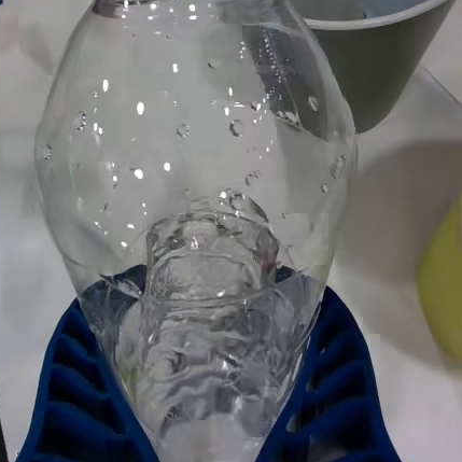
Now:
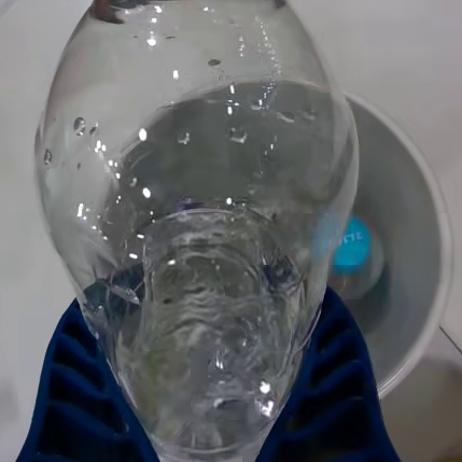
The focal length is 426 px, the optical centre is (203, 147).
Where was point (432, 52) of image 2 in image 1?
out of view
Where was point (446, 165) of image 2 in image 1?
out of view
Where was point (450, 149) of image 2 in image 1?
out of view
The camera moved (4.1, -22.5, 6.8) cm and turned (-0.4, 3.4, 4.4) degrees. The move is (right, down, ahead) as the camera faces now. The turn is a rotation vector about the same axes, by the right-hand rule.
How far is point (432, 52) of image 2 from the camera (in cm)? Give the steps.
Match in image 1: out of view, so can't triangulate
Estimated depth ≈ 51.7 cm
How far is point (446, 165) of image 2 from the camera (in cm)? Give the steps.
Match in image 1: out of view, so can't triangulate
Estimated depth ≈ 46.3 cm
